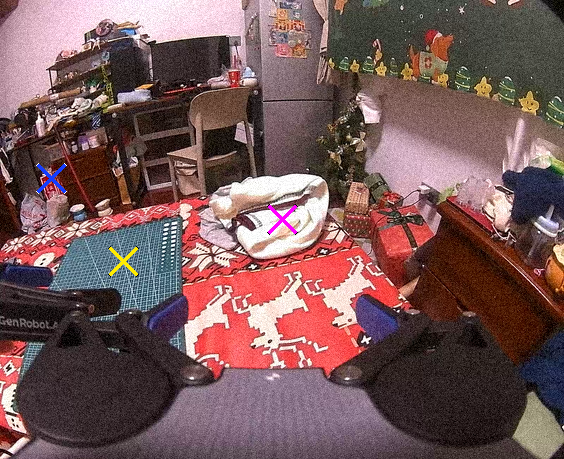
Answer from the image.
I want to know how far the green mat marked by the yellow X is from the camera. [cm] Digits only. 44.4
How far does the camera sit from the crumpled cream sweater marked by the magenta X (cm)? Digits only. 45.5
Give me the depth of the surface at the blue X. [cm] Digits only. 150.0
